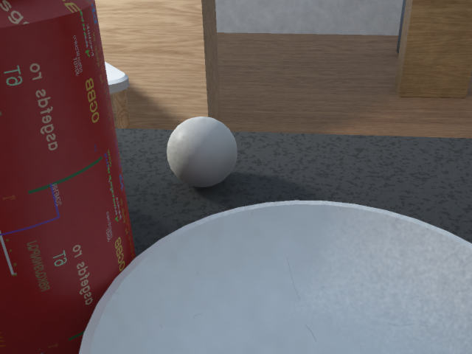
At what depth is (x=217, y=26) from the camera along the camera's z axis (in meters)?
3.44

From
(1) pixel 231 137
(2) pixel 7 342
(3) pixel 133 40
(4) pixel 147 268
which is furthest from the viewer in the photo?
(3) pixel 133 40

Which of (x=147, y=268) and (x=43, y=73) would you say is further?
(x=147, y=268)

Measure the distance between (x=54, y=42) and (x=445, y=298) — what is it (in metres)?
0.15

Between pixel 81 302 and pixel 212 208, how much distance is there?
0.342ft

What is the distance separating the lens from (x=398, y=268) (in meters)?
0.18

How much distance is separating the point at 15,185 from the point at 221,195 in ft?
0.46

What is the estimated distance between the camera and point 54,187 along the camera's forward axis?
0.13 m

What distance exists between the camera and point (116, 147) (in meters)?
0.15

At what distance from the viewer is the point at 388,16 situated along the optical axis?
319.1 centimetres

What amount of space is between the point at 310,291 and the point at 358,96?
213.3 cm

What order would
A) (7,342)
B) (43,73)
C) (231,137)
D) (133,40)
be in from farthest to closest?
(133,40), (231,137), (7,342), (43,73)

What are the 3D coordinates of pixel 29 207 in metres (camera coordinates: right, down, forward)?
(-0.054, 0.008, 0.126)

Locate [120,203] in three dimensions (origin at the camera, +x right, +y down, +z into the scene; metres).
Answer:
(-0.038, 0.009, 0.157)

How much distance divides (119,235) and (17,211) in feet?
0.13

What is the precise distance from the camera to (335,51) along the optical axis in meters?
2.92

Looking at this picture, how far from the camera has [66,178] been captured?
0.425 ft

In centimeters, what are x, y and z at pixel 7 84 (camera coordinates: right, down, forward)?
(-5.3, -2.1, 11.1)

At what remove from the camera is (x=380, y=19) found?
3209mm

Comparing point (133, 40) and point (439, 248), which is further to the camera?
point (133, 40)

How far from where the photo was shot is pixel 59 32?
11.7 centimetres

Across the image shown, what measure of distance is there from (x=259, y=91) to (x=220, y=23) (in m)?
1.33

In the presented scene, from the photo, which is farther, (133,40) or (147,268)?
(133,40)
